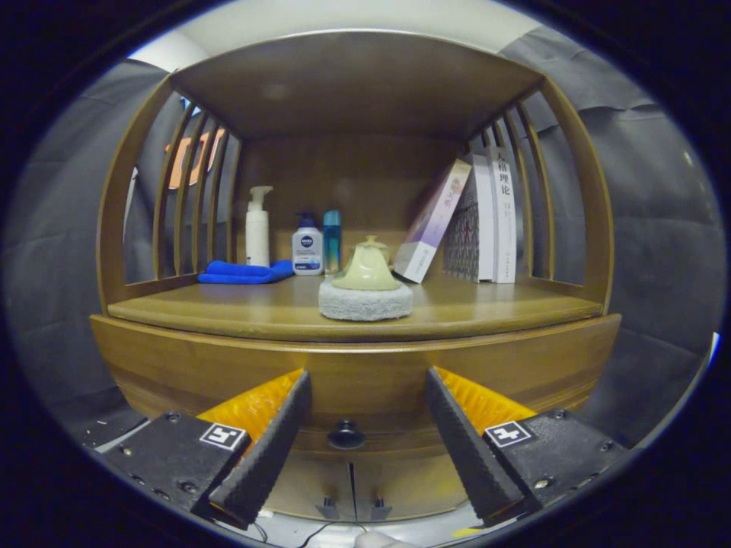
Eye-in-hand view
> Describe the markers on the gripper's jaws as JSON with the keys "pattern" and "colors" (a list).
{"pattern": "blocky square marker", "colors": ["black", "white"]}
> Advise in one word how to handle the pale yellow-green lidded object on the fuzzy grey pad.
Gently
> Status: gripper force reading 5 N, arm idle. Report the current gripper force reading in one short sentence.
The gripper force reading is 5 N.
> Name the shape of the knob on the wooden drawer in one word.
Round
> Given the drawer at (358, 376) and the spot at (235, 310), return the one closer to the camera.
The drawer
